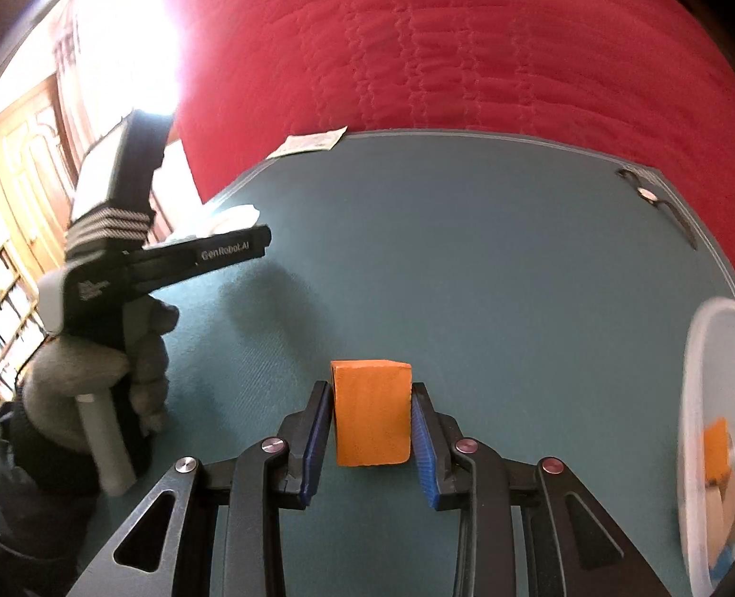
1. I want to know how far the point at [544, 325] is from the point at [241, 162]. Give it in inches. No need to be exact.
Around 30 in
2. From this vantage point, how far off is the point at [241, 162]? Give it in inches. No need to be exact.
Around 26 in
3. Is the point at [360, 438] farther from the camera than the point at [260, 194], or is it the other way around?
The point at [260, 194]
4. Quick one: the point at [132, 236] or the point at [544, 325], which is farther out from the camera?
The point at [544, 325]
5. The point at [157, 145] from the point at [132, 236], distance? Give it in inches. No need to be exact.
Around 2 in
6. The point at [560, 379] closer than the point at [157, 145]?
No
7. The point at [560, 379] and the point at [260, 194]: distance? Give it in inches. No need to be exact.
Around 16 in
